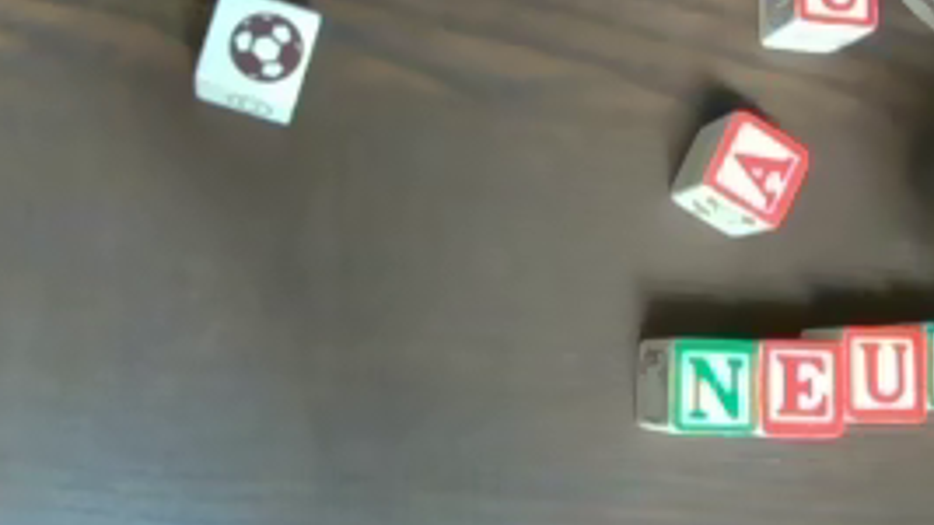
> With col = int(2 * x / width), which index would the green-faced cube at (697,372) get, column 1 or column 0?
Column 1
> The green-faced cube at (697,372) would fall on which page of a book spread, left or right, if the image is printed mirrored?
Left
